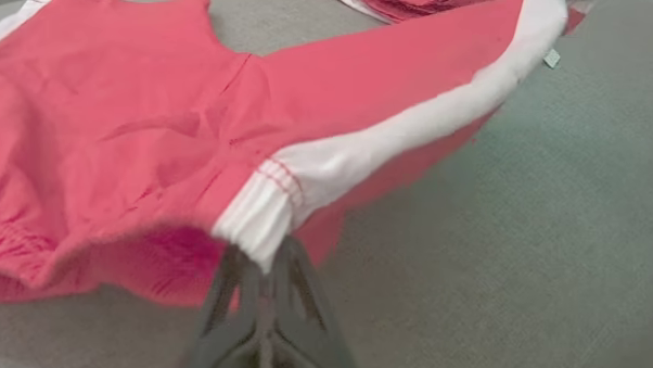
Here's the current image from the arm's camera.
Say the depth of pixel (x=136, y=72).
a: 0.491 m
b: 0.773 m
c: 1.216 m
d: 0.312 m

d

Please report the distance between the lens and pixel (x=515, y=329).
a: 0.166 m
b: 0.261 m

b

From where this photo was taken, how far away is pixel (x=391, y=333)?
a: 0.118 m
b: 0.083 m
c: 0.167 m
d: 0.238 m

d

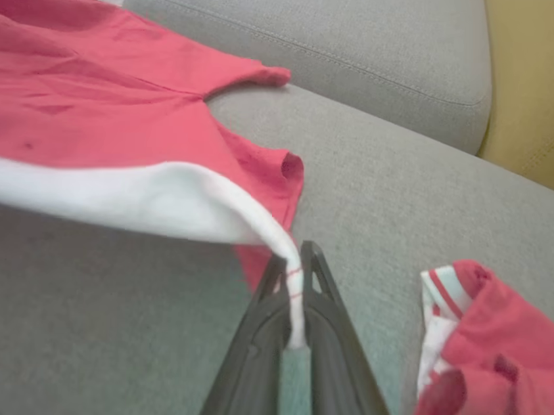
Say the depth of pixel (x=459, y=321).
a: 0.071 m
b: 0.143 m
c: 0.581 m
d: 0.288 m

b

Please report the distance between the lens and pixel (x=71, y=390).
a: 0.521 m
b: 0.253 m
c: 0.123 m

c

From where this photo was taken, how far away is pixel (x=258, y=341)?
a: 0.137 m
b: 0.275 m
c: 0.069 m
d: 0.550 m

c

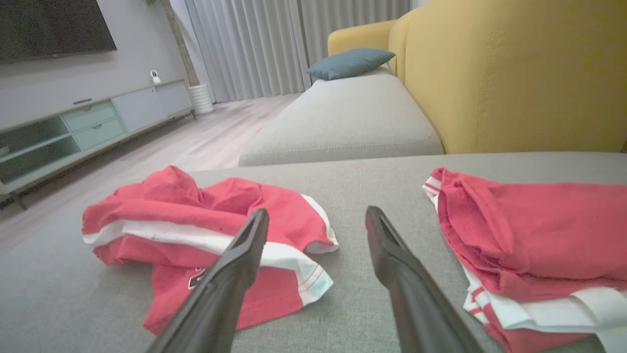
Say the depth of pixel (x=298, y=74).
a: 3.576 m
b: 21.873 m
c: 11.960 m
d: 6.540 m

a

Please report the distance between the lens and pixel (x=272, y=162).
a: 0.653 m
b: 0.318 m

a

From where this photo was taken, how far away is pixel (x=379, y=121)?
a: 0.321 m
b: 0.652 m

b

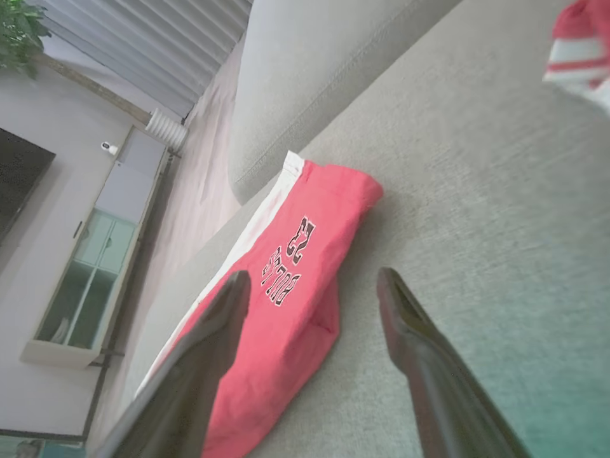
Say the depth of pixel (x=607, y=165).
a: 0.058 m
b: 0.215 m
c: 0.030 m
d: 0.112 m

d

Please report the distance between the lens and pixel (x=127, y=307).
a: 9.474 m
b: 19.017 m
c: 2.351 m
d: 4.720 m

c

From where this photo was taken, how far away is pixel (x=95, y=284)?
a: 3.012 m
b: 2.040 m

b

